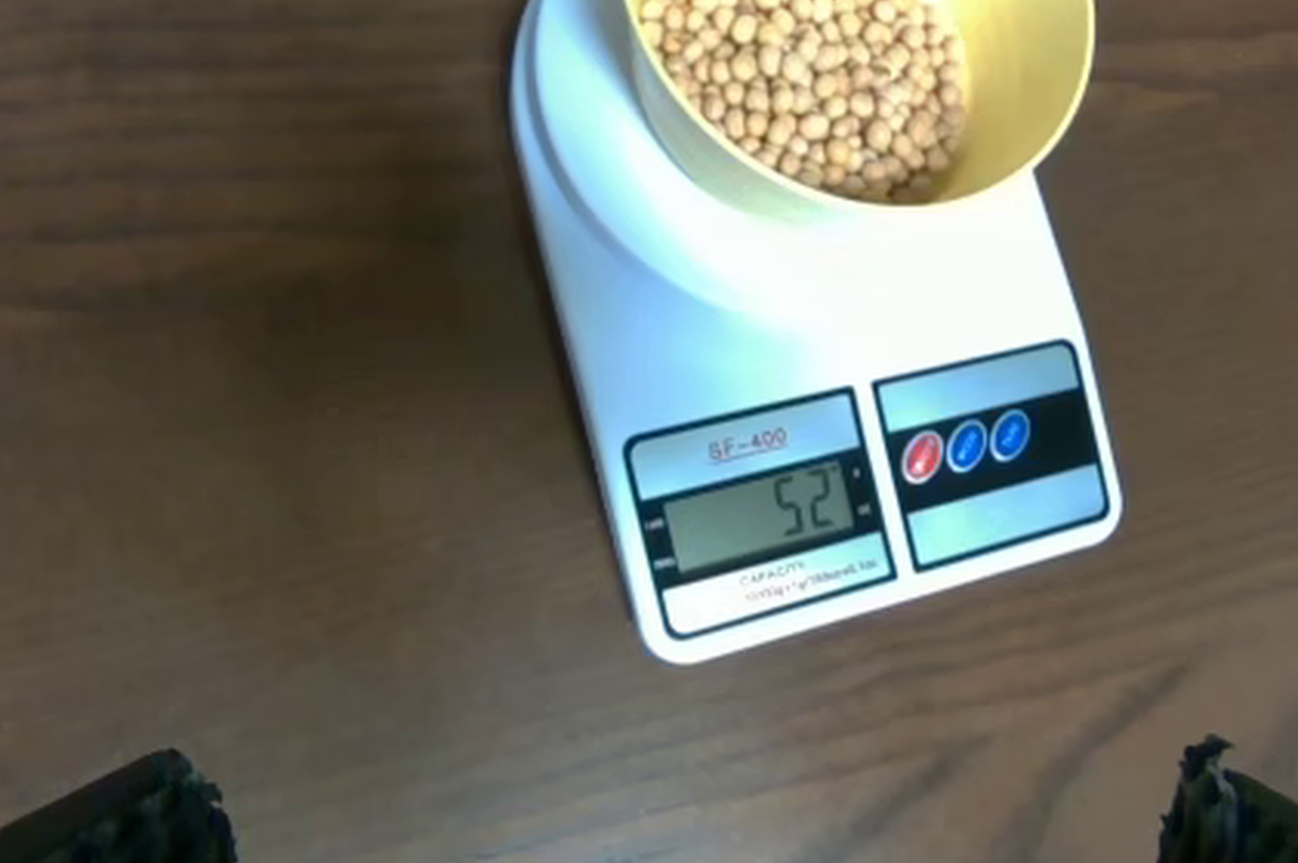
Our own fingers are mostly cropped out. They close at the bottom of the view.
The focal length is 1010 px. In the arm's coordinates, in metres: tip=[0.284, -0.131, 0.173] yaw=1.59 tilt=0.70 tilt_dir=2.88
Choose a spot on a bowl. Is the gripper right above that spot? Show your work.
Bowl: at (849, 57)
Going straight down, the gripper lands at: (539, 739)
Offset right in the picture ≈ 0.072 m
Offset up in the picture ≈ 0.184 m
Picture right, in the arm's axes = (cos(yaw), sin(yaw)) = (cos(1.59), sin(1.59)) = (-0.019, 1.000)
Picture up, in the arm's axes = (-sin(yaw), cos(yaw)) = (-1.000, -0.019)
Move = offset right × picture right + offset up × picture up = 0.072 × (-0.019, 1.000) + 0.184 × (-1.000, -0.019) = (-0.185, 0.069) m
Target = tip + move = (0.284, -0.131) + (-0.185, 0.069) = (0.099, -0.062) m
Length of the move = √((-0.185)² + 0.069²) = 0.197 m
Lined up (within 0.02 m)? 0.197 ≥ 0.02, so no
